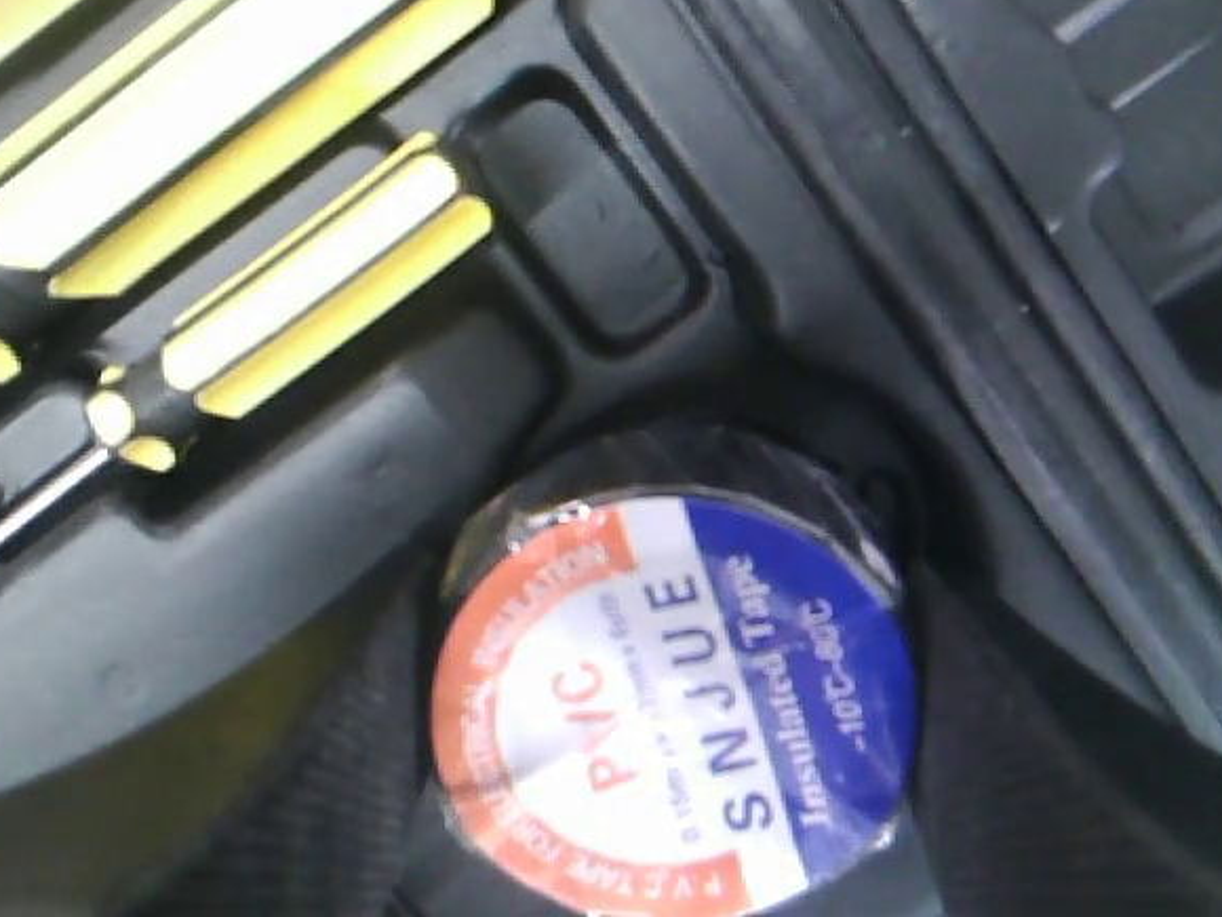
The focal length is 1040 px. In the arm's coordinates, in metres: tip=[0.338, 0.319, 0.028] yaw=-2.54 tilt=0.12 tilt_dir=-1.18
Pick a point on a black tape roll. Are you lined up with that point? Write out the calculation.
Black tape roll: at (677, 696)
Spot straight below the gripper: (655, 658)
Gap right in the image ~ 0.001 m
Gap up in the image ~ 0.004 m
Image right, in the arm's axes = (cos(yaw), sin(yaw)) = (cos(-2.54), sin(-2.54)) = (-0.824, -0.566)
Image up, in the arm's axes = (-sin(yaw), cos(yaw)) = (0.566, -0.824)
Move = gap right * image right + gap up * image up = 0.001 * (-0.824, -0.566) + 0.004 * (0.566, -0.824) = (0.001, -0.004) m
New position = tip + move = (0.338, 0.319) + (0.001, -0.004) = (0.339, 0.315) m
Distance to move = sqrt(0.001**2 + (-0.004)**2) = 0.004 m
Lined up (within 0.02 m)? 0.004 < 0.02, so yes
